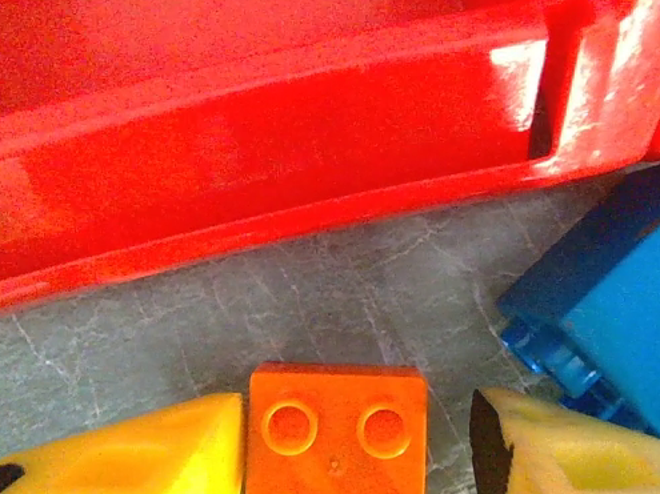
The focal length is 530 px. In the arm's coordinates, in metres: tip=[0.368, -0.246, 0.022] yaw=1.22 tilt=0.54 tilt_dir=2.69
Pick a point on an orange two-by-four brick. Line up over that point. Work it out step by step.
Orange two-by-four brick: at (336, 442)
Where the gripper would land: (353, 417)
Gap right in the image ≈ -0.003 m
Gap up in the image ≈ -0.003 m
Image right, in the arm's axes = (cos(yaw), sin(yaw)) = (cos(1.22), sin(1.22)) = (0.344, 0.939)
Image up, in the arm's axes = (-sin(yaw), cos(yaw)) = (-0.939, 0.344)
Move = gap right × image right + gap up × image up = -0.003 × (0.344, 0.939) + (-0.003) × (-0.939, 0.344) = (0.002, -0.004) m
Target = tip + move = (0.368, -0.246) + (0.002, -0.004) = (0.370, -0.250) m
Length of the move = √(0.002² + (-0.004)²) = 0.004 m
Lined up to begin with (within 0.02 m)? 0.004 < 0.02, so yes
